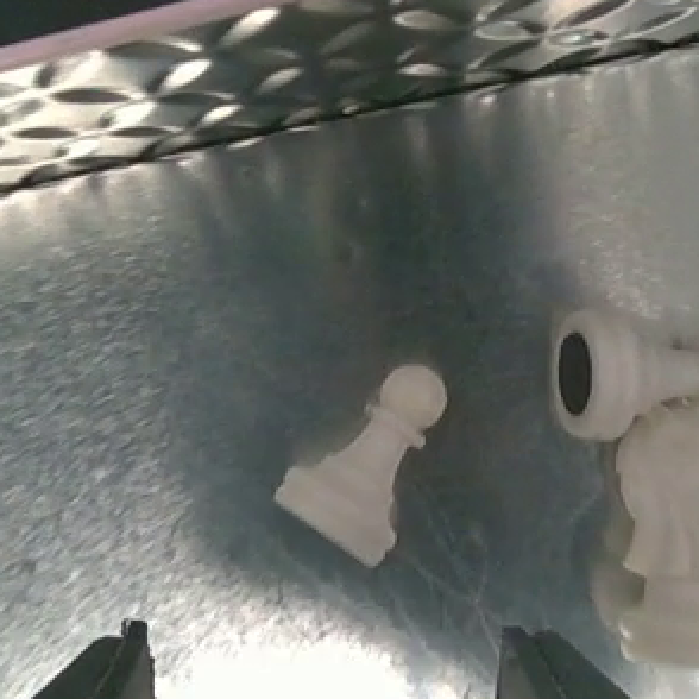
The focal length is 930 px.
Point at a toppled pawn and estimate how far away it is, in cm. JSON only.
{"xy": [338, 495], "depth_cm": 11.3}
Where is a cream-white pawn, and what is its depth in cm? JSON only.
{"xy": [612, 372], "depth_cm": 10.5}
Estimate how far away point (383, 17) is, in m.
0.090
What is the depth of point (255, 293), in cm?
12.4
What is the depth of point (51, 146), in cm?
11.2
